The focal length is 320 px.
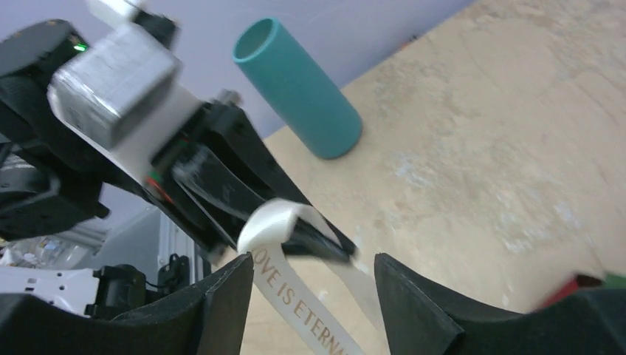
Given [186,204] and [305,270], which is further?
[305,270]

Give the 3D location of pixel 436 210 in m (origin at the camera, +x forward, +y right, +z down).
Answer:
(0.399, 0.147, 0.036)

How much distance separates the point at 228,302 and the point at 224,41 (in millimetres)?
495

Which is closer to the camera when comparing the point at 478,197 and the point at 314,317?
the point at 314,317

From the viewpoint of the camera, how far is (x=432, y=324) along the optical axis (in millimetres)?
75

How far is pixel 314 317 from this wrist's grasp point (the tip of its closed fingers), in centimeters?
4.5

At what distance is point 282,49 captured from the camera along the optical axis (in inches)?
14.71

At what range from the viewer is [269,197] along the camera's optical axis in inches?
7.74

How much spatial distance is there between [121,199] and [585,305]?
0.810 meters

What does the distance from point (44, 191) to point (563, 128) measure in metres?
0.501

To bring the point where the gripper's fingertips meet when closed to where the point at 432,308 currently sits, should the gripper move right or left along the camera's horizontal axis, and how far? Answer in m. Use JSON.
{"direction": "right", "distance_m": 0.030}

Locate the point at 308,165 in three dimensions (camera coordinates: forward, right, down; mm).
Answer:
(546, -18, -27)

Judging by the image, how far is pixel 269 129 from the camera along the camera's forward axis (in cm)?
64.7

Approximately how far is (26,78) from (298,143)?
0.435 metres

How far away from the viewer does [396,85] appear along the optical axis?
52.9cm

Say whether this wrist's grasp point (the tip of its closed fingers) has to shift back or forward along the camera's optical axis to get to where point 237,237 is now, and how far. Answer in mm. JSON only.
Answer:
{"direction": "forward", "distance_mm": 66}

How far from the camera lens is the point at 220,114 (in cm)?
17.9

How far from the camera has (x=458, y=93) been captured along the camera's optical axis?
46.1cm

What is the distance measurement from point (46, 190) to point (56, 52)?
0.101 meters

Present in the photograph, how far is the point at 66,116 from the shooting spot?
0.133 metres

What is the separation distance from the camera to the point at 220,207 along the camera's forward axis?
17.7cm

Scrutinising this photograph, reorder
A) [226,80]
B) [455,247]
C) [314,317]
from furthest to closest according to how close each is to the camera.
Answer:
[226,80] > [455,247] > [314,317]

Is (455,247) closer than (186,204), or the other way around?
(186,204)

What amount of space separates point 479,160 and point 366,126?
18.4 centimetres

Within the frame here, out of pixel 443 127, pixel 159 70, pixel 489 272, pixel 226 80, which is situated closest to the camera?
pixel 159 70

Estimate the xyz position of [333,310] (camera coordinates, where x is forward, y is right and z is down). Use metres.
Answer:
(0.406, 0.019, 0.164)

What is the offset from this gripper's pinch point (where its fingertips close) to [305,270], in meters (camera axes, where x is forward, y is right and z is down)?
(0.308, -0.017, 0.090)
